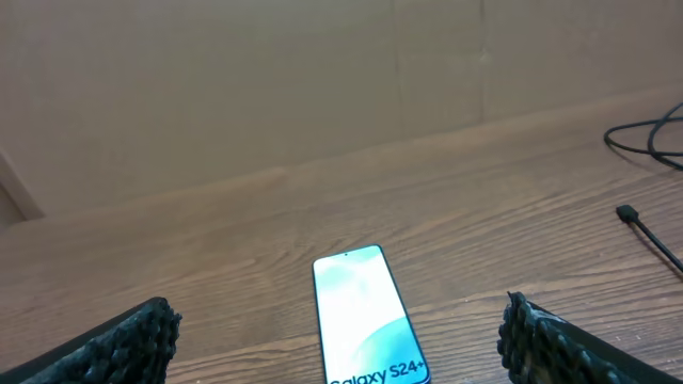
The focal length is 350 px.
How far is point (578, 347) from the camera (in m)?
0.068
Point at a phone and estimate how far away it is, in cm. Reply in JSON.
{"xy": [374, 355], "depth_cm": 26.0}
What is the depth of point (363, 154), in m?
0.603
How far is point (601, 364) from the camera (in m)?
0.062
